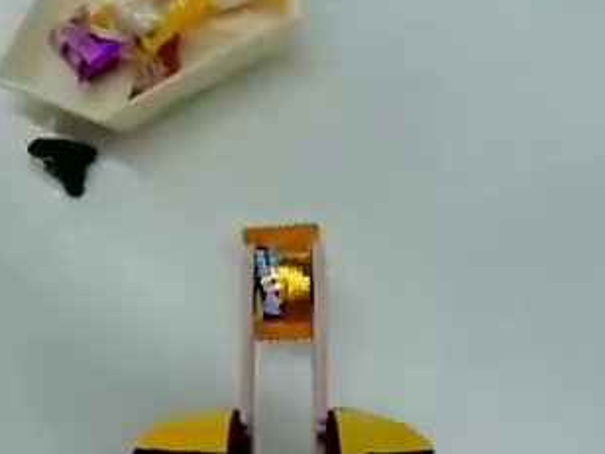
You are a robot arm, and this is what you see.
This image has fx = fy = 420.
1. I'm trying to tell which is farther from the camera, pixel (36, 364) or the small dark candy at (63, 162). Answer in a sentence.
That's the small dark candy at (63, 162).
2. Please compute the straight-line distance between the container at (154, 20) and the white table at (574, 223). Use cm. Tell me briefly.
~25.3 centimetres
3. depth from camera for the container at (154, 20)
Use cm. Tell me briefly.
Depth: 20.2 centimetres.
